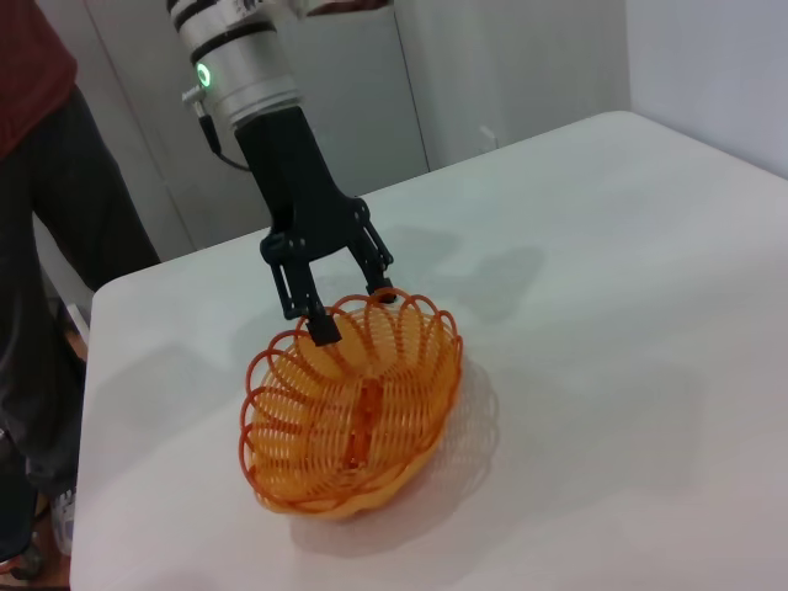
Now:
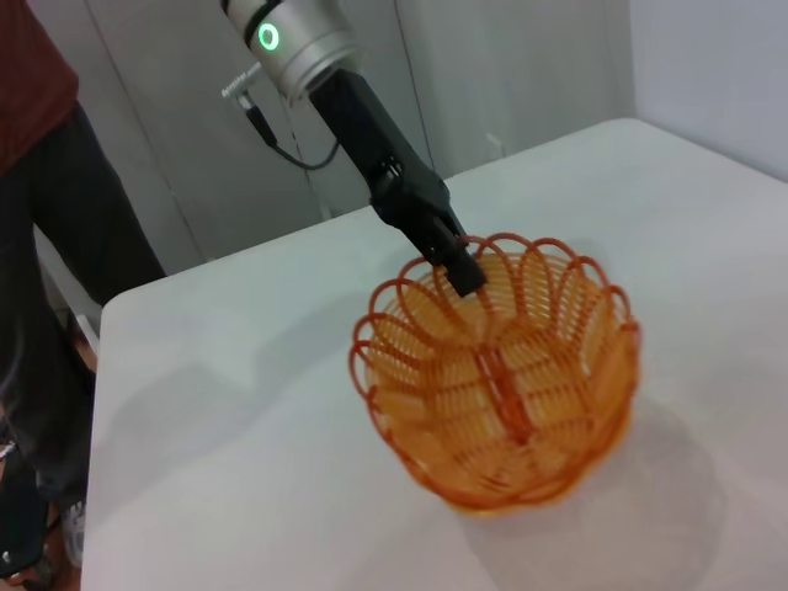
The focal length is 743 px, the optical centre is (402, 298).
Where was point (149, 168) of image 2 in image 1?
[141, 156]
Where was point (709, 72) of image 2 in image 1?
[702, 64]
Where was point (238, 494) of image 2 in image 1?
[226, 479]
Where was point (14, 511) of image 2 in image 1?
[3, 499]
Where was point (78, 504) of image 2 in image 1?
[67, 492]
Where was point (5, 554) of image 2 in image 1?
out of view
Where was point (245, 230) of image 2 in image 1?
[238, 220]
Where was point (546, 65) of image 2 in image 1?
[540, 58]
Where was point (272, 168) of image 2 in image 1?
hidden
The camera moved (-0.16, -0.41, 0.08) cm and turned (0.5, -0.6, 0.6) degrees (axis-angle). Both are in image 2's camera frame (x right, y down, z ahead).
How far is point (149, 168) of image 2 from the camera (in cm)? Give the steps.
Same point in image 1: (141, 156)
Lens distortion: small
With the camera's turn undone = (141, 156) rotated by (-0.5, 0.6, -0.6) degrees = (149, 166)
Parallax in y = 166 - 168 = -2 px, too small to triangulate
Estimated depth ≈ 197.8 cm
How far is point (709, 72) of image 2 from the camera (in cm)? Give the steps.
Same point in image 1: (702, 64)
Lens distortion: small
With the camera's turn undone = (702, 64) rotated by (-0.5, 0.6, -0.6) degrees = (708, 67)
Parallax in y = 67 - 72 = -5 px, too small to triangulate
Estimated depth ≈ 72.9 cm
